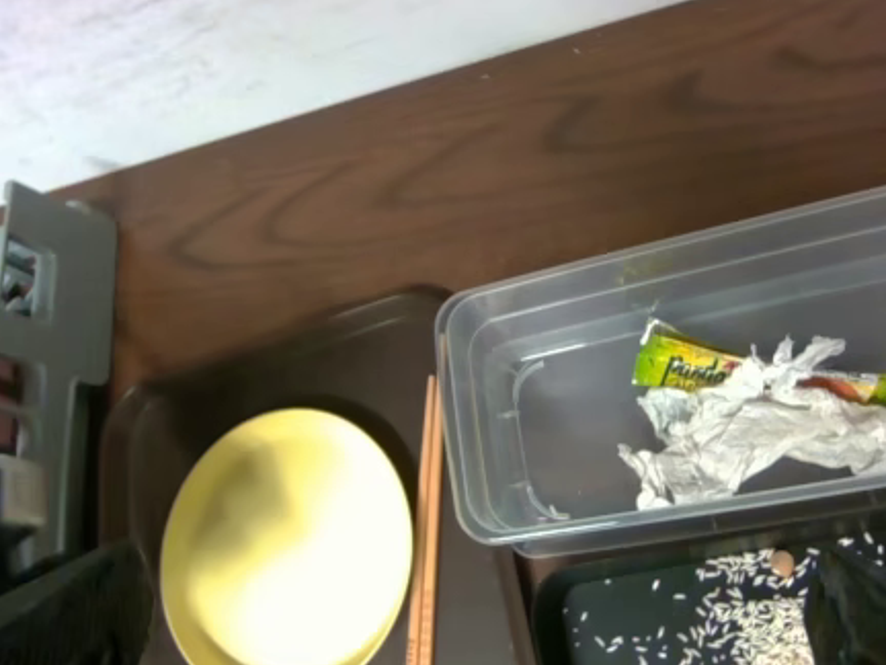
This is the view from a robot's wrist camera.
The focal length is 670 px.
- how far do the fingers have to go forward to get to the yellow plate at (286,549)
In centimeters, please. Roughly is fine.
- Approx. 28 centimeters.
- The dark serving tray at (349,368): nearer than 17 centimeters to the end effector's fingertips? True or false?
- False.
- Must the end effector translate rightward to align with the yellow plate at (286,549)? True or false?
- False.
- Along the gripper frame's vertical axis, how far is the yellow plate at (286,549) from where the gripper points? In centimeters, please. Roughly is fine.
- Down: 23 centimeters.
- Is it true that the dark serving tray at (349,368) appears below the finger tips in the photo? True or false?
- False.
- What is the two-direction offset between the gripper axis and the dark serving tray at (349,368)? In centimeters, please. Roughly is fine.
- Left: 9 centimeters, then down: 13 centimeters.
